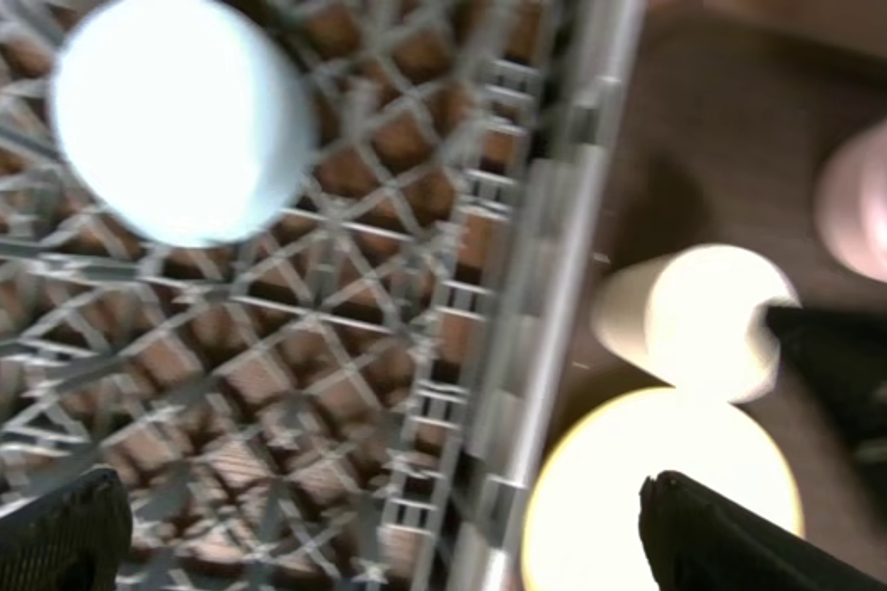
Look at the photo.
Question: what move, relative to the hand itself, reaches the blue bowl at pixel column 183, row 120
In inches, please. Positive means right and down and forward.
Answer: (-3.3, -1.6, 6.9)

